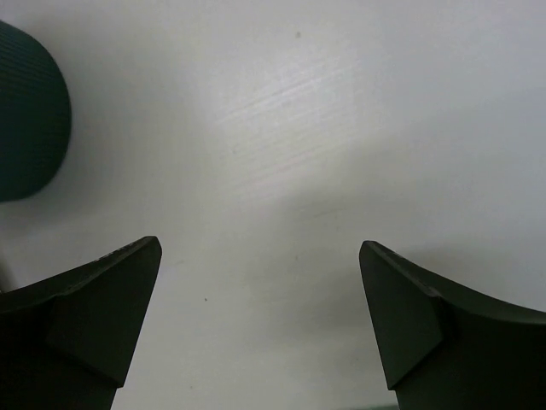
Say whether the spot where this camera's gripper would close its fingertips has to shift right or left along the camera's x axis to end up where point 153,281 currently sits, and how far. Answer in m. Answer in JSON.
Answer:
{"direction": "left", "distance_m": 0.045}

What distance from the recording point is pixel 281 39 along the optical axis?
25.3cm

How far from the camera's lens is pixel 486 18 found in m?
0.22

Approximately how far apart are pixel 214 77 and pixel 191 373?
0.26 m

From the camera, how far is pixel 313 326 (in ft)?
0.90

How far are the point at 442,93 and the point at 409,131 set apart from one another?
0.03 meters

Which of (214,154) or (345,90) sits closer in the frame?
(345,90)

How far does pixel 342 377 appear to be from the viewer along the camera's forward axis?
273 mm

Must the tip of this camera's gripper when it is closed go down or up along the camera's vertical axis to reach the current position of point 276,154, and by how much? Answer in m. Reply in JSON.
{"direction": "up", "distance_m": 0.061}

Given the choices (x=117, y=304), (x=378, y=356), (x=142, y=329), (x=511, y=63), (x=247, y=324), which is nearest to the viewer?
(x=117, y=304)

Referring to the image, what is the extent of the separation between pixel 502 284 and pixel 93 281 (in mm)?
260

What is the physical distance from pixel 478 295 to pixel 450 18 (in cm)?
21.9

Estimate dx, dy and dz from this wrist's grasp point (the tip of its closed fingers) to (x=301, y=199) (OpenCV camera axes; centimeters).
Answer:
(2.9, -2.5, 11.4)

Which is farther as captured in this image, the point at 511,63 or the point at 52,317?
the point at 511,63

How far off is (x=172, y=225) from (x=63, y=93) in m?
0.15

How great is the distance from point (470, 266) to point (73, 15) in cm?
38.8

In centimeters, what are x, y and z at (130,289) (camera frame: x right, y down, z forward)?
(-5.1, 2.8, 11.8)

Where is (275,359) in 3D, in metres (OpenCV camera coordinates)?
(0.002, 0.128, 0.285)

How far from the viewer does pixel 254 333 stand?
0.29m

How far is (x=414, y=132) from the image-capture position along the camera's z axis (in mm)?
239

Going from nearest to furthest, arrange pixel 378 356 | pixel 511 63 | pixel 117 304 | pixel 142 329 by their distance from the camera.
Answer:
pixel 117 304, pixel 511 63, pixel 378 356, pixel 142 329

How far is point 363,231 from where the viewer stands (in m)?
0.26

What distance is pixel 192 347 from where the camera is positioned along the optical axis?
0.30 metres

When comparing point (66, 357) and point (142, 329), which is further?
point (142, 329)

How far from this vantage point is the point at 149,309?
310 millimetres

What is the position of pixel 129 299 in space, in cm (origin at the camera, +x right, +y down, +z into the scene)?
(-5.1, 3.2, 11.8)

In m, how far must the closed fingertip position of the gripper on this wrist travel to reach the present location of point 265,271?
0.13
